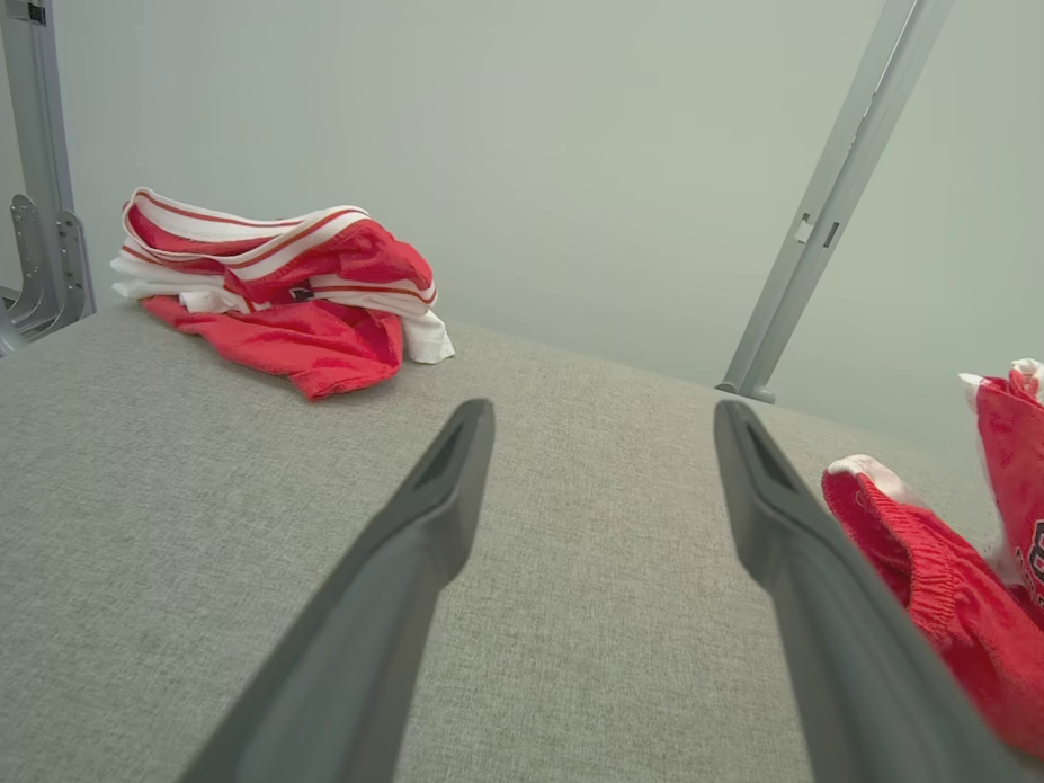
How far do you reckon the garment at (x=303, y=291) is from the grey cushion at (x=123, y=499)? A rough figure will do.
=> The distance is about 166mm.
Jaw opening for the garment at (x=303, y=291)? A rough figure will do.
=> My estimate is 90mm.
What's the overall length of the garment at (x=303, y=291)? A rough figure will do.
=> About 217mm, I think.
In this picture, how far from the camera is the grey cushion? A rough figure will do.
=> It's 230mm away.
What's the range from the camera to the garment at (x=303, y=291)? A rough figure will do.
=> Looks like 352mm.
